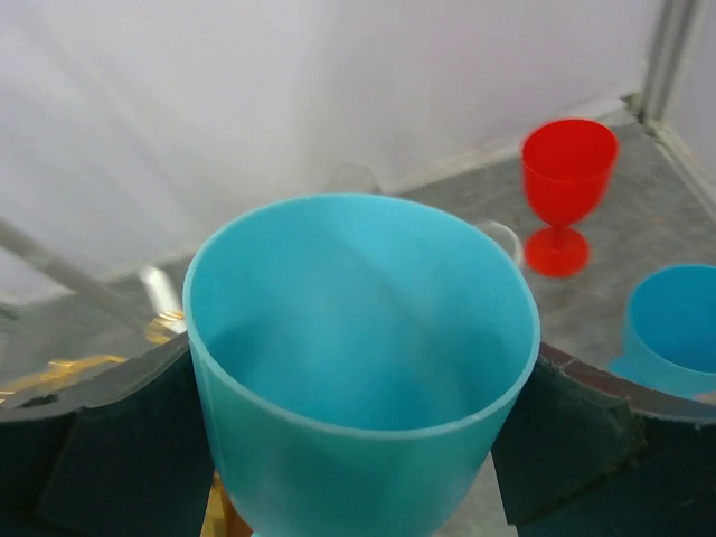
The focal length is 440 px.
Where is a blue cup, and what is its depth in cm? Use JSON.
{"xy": [364, 329], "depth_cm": 14.6}
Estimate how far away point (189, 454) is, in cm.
10.1
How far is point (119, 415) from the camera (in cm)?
7.2
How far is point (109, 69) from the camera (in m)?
0.479
